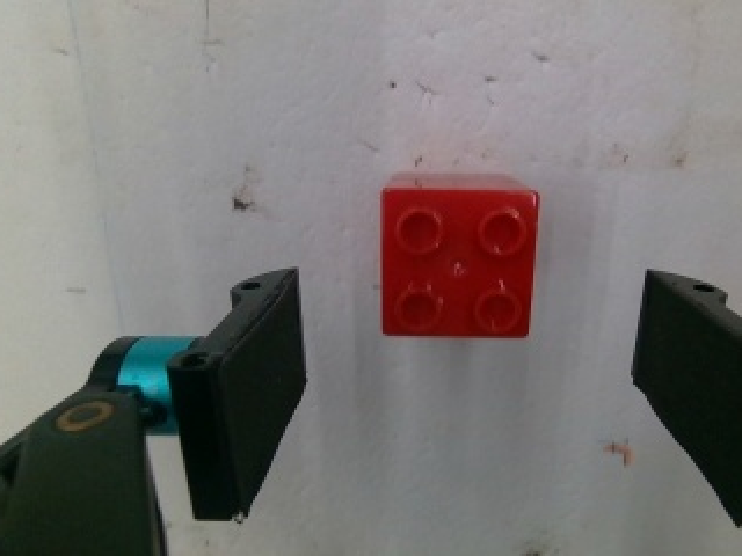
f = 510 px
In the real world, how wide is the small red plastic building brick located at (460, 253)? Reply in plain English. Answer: The width of the small red plastic building brick located at (460, 253) is 0.033 m.
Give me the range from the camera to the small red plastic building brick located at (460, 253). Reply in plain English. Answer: The small red plastic building brick located at (460, 253) lies at roughly 0.109 m from the camera.
